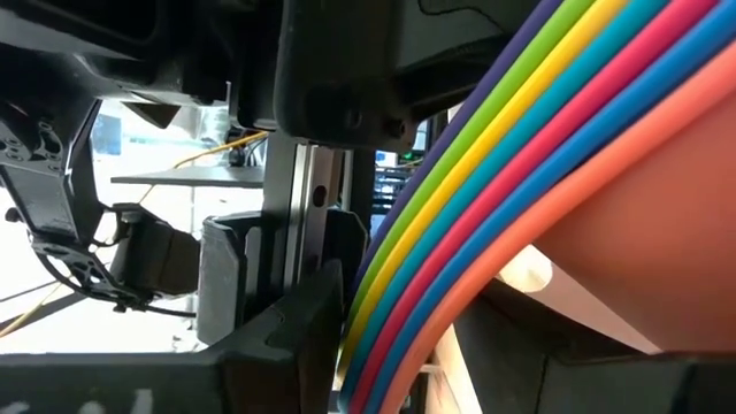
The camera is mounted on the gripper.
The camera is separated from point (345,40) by 3.3 in.
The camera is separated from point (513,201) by 2.5 in.
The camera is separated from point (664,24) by 1.9 in.
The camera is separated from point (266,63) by 4.2 in.
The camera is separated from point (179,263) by 16.1 in.
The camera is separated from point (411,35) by 3.3 in.
